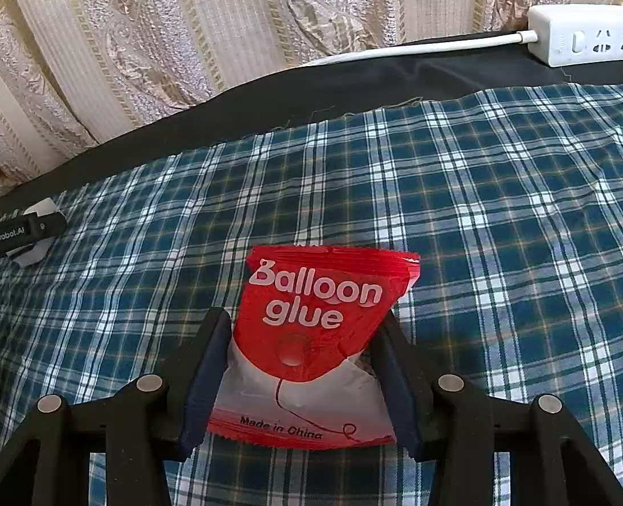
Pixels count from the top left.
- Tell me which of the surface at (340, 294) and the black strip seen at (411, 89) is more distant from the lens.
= black strip seen at (411, 89)
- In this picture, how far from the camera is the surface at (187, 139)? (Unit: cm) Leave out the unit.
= 26.3
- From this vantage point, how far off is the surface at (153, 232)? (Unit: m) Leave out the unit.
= 0.204
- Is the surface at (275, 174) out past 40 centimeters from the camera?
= no
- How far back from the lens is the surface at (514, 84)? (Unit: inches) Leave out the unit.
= 7.6
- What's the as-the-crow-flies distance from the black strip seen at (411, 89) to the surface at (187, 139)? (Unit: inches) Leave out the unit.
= 7.0
